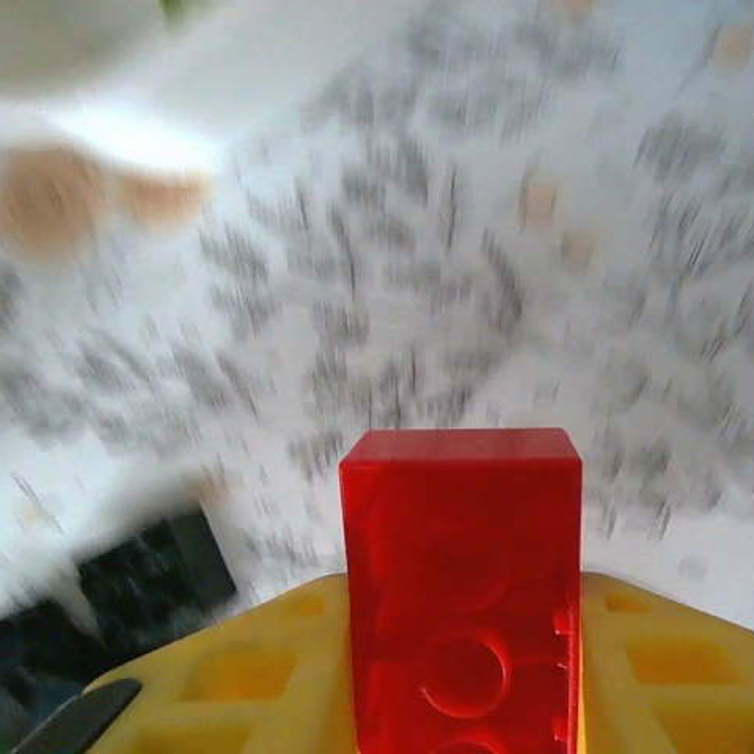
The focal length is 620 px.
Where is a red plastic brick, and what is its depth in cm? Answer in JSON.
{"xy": [459, 517], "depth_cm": 7.9}
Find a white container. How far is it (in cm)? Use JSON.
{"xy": [8, 54], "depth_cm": 20.4}
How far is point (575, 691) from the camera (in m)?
0.08
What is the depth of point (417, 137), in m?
0.18
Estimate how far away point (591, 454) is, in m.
0.17
